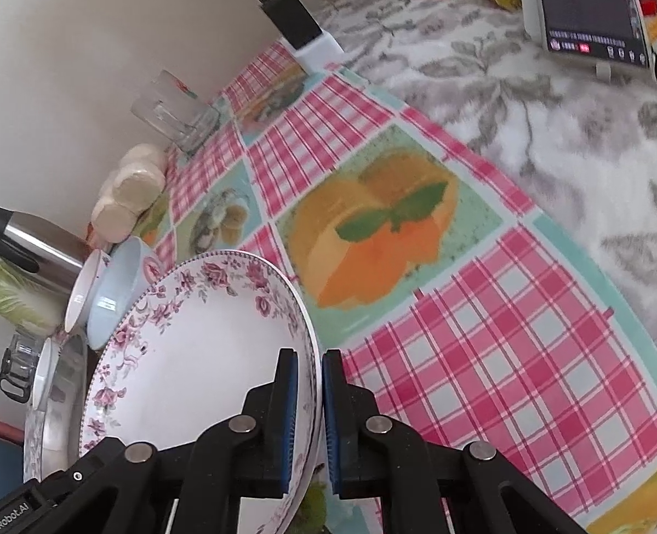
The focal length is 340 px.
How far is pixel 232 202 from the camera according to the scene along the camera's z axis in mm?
303

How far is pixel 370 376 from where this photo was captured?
0.153m

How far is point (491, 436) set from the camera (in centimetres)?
10.9

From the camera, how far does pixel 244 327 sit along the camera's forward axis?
16.8 centimetres

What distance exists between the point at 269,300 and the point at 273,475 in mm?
102

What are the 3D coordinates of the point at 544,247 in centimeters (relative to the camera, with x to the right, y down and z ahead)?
(9.7, -0.9, 12.8)

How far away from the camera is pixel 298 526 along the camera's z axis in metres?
0.131

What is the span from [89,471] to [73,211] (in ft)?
2.253

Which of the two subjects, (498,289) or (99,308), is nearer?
(498,289)

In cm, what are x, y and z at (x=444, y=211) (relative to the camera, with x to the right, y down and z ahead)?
(6.1, -2.9, 16.7)

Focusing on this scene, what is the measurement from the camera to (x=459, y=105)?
19.2 cm

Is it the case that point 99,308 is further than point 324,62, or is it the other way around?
point 324,62

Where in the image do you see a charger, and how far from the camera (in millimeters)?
(293, 16), 283 millimeters

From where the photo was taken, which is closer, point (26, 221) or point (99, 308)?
point (99, 308)

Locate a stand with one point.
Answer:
(531, 4)

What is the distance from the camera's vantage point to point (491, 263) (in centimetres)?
14.1

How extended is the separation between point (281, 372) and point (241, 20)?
62.5 cm

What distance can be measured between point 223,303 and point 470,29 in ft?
0.957

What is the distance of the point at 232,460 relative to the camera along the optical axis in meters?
0.063
